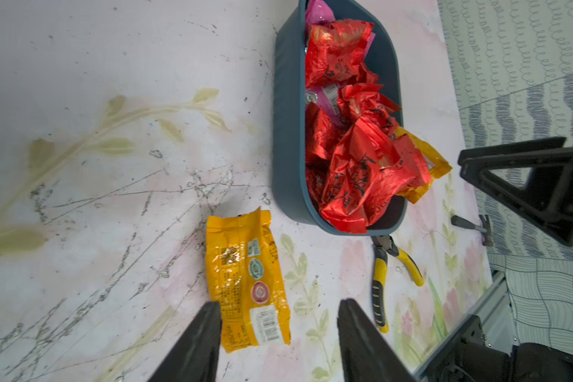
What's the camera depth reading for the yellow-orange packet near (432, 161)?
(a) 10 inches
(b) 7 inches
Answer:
a
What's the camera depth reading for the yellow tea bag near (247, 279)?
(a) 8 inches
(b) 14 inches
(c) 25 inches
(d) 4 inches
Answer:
a
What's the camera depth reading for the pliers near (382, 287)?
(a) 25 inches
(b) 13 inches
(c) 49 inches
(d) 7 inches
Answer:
b
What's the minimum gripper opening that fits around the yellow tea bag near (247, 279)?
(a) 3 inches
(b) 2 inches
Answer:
b
